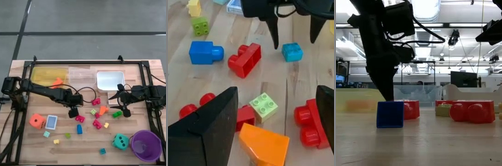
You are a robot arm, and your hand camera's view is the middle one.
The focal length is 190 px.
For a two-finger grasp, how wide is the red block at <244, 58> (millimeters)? 41 mm
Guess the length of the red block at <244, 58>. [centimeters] 6.8 cm
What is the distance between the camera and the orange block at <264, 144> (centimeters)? 23.2 cm
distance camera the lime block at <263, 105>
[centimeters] 28.2 cm
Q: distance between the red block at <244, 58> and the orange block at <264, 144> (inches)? 5.9 in
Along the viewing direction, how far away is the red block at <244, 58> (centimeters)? 32.8 cm
